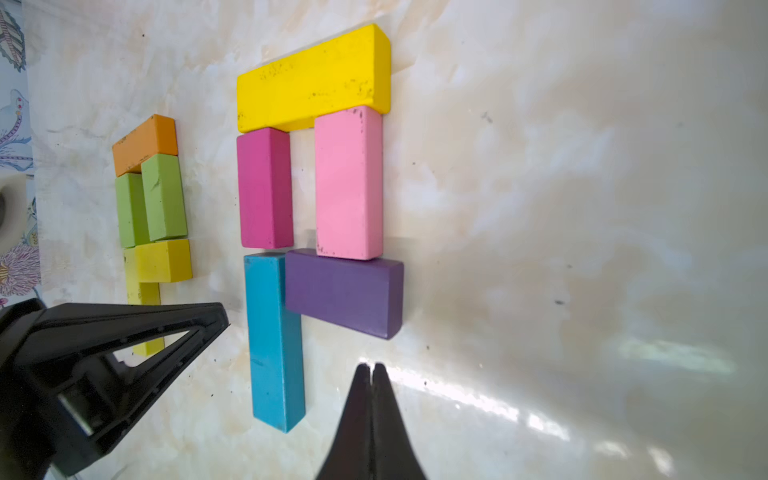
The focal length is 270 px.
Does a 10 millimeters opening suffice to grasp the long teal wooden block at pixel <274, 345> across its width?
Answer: No
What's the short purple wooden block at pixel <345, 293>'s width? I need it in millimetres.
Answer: Roughly 29 millimeters
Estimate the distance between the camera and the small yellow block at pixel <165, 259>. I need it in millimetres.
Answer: Roughly 203 millimeters
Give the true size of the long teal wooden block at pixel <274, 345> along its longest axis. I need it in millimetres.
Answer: Roughly 91 millimeters
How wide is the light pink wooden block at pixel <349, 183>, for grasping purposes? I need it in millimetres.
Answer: Roughly 31 millimeters
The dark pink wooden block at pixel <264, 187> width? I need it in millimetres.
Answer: Roughly 31 millimeters
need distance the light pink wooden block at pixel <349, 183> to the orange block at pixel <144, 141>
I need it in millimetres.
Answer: Roughly 204 millimeters
